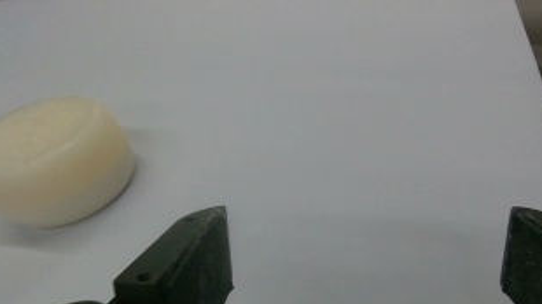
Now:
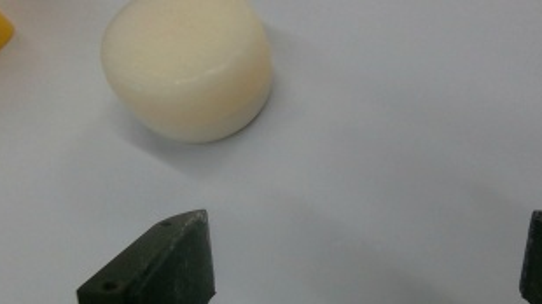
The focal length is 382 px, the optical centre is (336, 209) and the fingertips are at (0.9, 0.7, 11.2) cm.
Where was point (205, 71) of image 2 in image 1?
[57, 149]
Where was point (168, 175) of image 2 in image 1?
[39, 258]
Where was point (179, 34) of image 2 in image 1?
[33, 130]
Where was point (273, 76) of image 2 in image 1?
[134, 158]
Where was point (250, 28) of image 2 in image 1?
[97, 114]
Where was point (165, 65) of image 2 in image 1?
[19, 153]
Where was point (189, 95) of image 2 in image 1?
[44, 171]
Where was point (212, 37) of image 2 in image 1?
[63, 126]
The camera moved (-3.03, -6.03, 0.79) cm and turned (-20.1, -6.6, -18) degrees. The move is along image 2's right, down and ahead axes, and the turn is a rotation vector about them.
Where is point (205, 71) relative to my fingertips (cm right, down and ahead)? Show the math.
Same point in image 1: (57, 149)
Lens distortion: small
Corrected for the turn = (57, 149) rotated by (20.1, 6.6, 18) degrees = (136, -80)
Disparity in y = -80 - 71 = -151 px
Pixels from centre = -80 - 209 = -289 px
Depth = (focal length * move down - pixels from centre * move ahead) / disparity = (382 * (-6.03) - (-289) * 0.79) / (-151) = (-2303.46 - (-228.31)) / (-151) = -2075.15 / (-151) = 13.7 cm
Right of the camera = (x - centre x) * depth / focal length = (205 - 336) * 13.7 / 382 = -4.7 cm
Down from the camera = (y - centre y) * depth / focal length = (71 - 209) * 13.7 / 382 = -4.9 cm
From the fingertips = (right, down, depth) - fingertips = (-4.7, -4.9, 13.7) - (0.9, 0.7, 11.2) = (-5.6, -5.6, 2.5) cm
Between the fingers? no
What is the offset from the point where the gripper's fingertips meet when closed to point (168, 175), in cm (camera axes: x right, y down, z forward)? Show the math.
Same point in image 1: (39, 258)
Lens distortion: small
Corrected for the turn = (39, 258) rotated by (20.1, 6.6, 18) degrees = (110, 39)
Disparity in y = 39 - 175 = -136 px
Pixels from centre = 39 - 209 = -170 px
Depth = (focal length * move down - pixels from centre * move ahead) / disparity = (382 * (-6.03) - (-170) * 0.79) / (-136) = (-2303.46 - (-134.3)) / (-136) = -2169.16 / (-136) = 15.9 cm
Right of the camera = (x - centre x) * depth / focal length = (168 - 336) * 15.9 / 382 = -7.0 cm
Down from the camera = (y - centre y) * depth / focal length = (175 - 209) * 15.9 / 382 = -1.4 cm
From the fingertips = (right, down, depth) - fingertips = (-7.0, -1.4, 15.9) - (0.9, 0.7, 11.2) = (-7.9, -2.1, 4.7) cm
Between the fingers? no
